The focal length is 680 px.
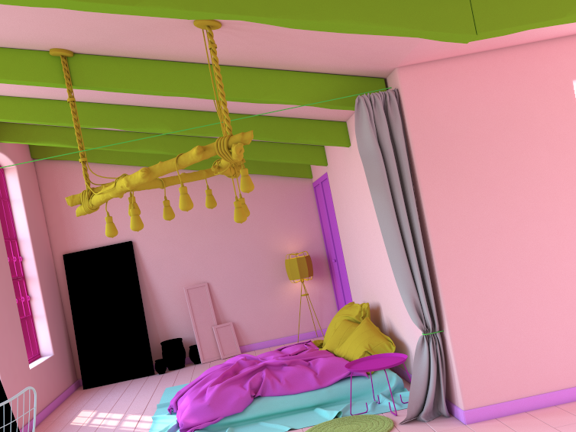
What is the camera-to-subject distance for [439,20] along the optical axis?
12.6 ft

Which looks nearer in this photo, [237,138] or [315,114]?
[237,138]

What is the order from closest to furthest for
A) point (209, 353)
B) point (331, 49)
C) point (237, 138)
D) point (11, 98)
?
point (237, 138) < point (331, 49) < point (11, 98) < point (209, 353)

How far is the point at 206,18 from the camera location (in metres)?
3.81

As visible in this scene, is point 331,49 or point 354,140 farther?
point 354,140

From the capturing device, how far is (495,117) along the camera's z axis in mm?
5585

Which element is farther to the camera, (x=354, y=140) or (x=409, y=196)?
(x=354, y=140)

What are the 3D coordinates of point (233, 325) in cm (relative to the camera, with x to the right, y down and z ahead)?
(-92, 184, 1129)

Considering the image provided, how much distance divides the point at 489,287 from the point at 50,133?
6.47 meters

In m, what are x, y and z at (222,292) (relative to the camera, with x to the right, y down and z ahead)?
(-1.10, 1.29, 11.30)

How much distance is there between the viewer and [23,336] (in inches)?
346

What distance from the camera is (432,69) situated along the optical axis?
5560mm

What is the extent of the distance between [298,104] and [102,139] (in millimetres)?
4454

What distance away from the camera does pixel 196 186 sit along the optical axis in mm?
11347

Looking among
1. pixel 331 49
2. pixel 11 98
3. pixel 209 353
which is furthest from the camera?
pixel 209 353

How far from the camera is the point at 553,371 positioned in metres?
5.53

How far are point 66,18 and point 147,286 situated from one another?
696cm

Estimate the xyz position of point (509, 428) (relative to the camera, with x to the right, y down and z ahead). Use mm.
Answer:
(1690, 1621, 5153)

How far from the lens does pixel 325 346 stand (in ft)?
25.5

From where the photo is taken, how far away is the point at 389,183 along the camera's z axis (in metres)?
5.60

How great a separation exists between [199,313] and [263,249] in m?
1.51

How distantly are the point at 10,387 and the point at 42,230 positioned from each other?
11.3 ft

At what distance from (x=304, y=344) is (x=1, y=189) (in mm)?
5068
